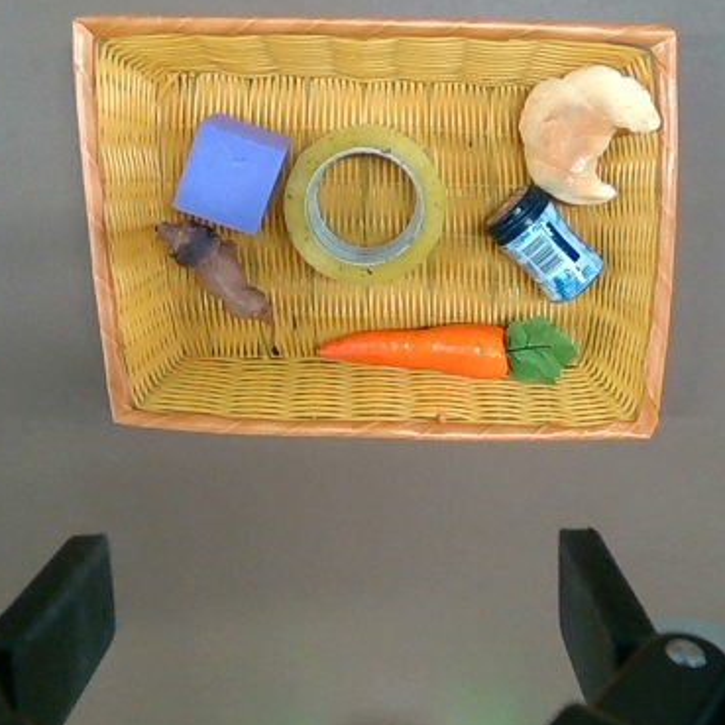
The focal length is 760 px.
From the wrist camera's view, on which side of the gripper, right or left, could another object sit while sharing the carrot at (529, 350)'s side?
right
From the camera's view, the tape is not on which side of the carrot: right or left?
right
If you swept your eyes down from the top edge of the picture, which of the carrot or the purple block at (236, 156) would you come to first?
the purple block
